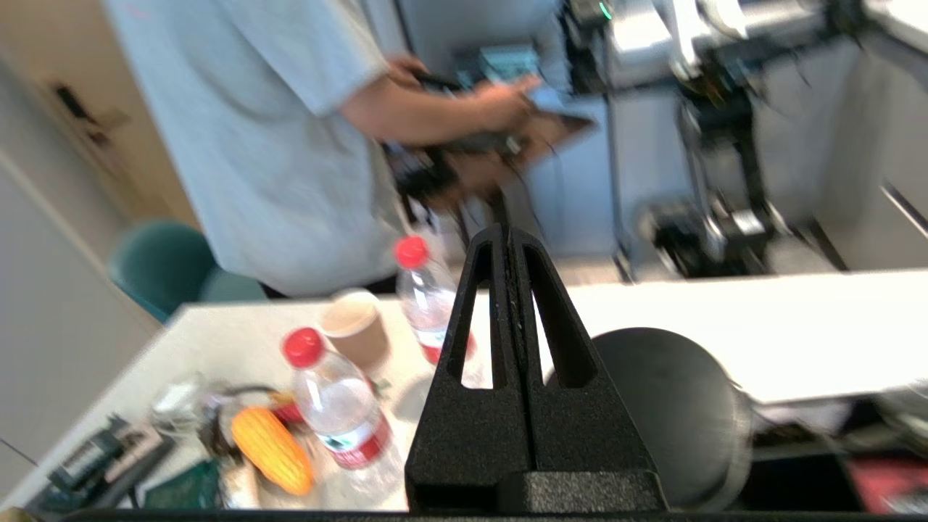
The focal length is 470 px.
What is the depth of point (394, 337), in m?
0.668
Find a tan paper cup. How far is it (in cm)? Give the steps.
Pixel: (354, 337)
Opposite edges: (332, 299), (389, 356)
Apparent size = √((389 - 332)² + (356 - 299)²) = 81 px
True size ≈ 10.5 cm
Depth = focal length × true size / apparent size = 470 × 10.5 / 81 = 60.9 cm
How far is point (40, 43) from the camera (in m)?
1.572
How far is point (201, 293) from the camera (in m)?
1.327
